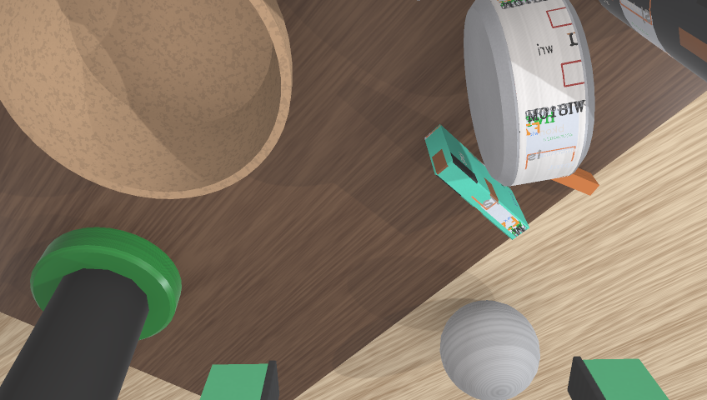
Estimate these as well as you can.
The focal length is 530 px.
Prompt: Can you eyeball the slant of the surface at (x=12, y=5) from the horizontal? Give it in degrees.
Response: 86

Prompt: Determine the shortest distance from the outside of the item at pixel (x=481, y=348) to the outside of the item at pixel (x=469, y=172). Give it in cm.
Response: 7

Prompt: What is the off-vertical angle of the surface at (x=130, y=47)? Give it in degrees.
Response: 90

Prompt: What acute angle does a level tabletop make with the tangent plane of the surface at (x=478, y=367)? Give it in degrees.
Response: 39

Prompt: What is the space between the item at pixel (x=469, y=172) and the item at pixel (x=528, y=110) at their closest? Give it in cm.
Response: 1

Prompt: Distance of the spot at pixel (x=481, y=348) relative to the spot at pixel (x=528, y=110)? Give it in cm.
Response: 19

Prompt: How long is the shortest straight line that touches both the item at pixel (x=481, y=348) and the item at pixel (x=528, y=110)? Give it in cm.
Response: 12

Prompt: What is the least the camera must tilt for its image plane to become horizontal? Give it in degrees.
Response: 36

